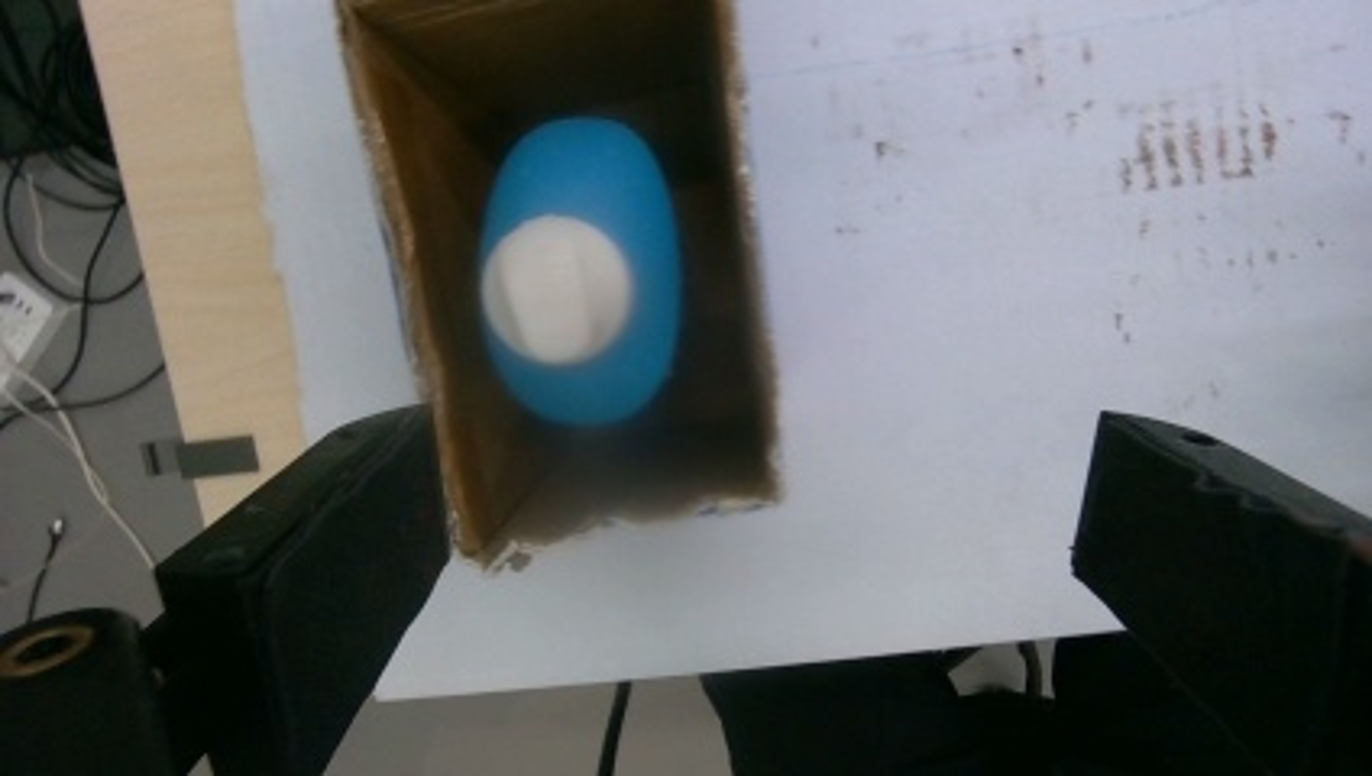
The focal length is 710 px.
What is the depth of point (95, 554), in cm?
112.9
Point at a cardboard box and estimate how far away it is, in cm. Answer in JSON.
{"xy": [470, 69], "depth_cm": 24.0}
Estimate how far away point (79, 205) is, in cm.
103.5
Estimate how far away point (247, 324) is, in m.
0.379
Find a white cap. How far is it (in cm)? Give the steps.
Location: (554, 279)
Opposite edges: (483, 291), (632, 291)
Apparent span = 632 - 483 = 149 px
Actual span ≈ 3.3 cm
Depth = focal length * actual span / apparent span = 710 * 3.3 / 149 = 15.7 cm
